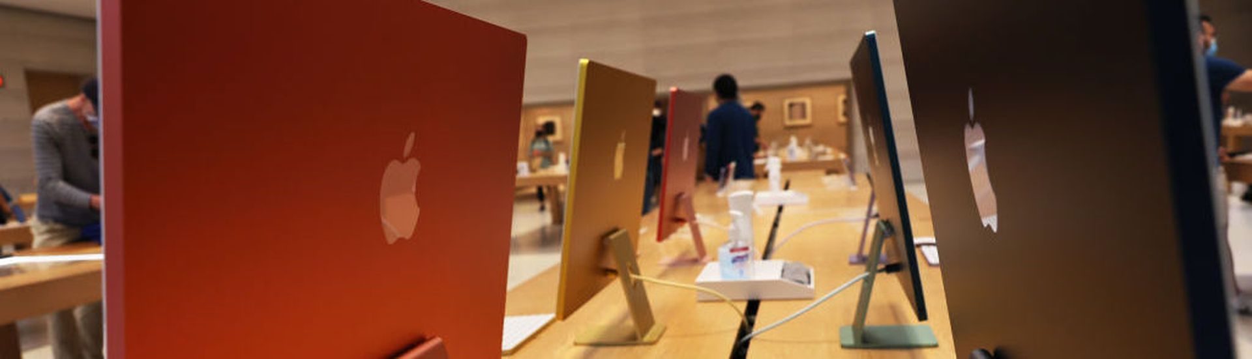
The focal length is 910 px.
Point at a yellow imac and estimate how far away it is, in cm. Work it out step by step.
Location: (606, 202)
Opposite edges: (604, 344), (609, 66)
Size in the image = √((609 - 604)² + (344 - 66)²) = 278 px
Real size ≈ 47.7 cm
Depth = focal length × real size / size in the image = 910 × 47.7 / 278 = 156.1 cm
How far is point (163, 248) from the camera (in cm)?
65.9
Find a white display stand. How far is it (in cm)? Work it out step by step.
Location: (755, 284)
Opposite edges: (696, 281), (815, 281)
Size in the image = 815 - 696 = 119 px
Real size ≈ 23.3 cm
Depth = focal length × real size / size in the image = 910 × 23.3 / 119 = 178.2 cm
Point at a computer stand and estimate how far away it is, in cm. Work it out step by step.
Location: (881, 331)
Opposite edges: (878, 221), (888, 348)
Size in the image = √((888 - 878)² + (348 - 221)²) = 127 px
Real size ≈ 20.3 cm
Depth = focal length × real size / size in the image = 910 × 20.3 / 127 = 145.5 cm
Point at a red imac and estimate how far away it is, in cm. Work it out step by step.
Location: (681, 172)
Opposite edges: (679, 263), (683, 90)
Size in the image = √((683 - 679)² + (263 - 90)²) = 173 px
Real size ≈ 42.8 cm
Depth = focal length × real size / size in the image = 910 × 42.8 / 173 = 225.1 cm
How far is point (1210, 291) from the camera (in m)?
0.507
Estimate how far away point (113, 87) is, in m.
0.619
